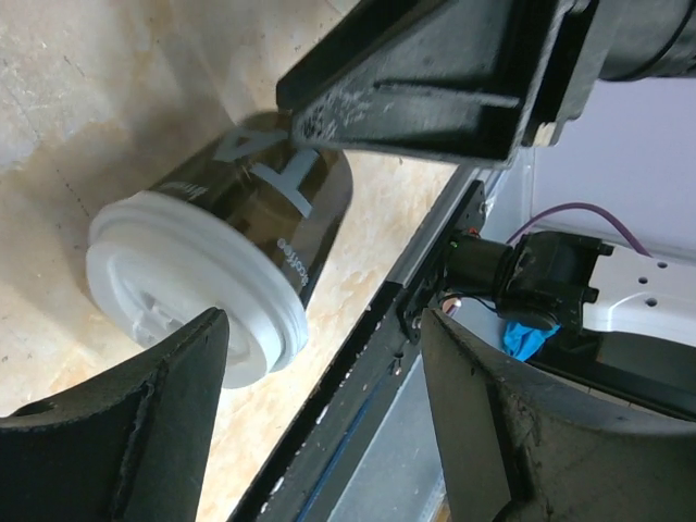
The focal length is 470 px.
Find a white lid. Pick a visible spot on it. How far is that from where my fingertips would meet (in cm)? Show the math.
Where the fingertips would meet: pixel (323, 322), depth ≈ 14.9 cm
White lid: pixel (175, 265), depth ≈ 14.3 cm
Forward = object depth - fingertip depth = 14.3 - 14.9 = -0.6 cm
Right of the fingertips ≈ -4.5 cm
Down from the fingertips ≈ -1.8 cm
Straight-line distance = √(forward² + right² + down²) = √((-0.6)² + (-4.5)² + (-1.8)²) = 4.9 cm
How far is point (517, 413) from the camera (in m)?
0.076
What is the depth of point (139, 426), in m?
0.079
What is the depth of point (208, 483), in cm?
29.2
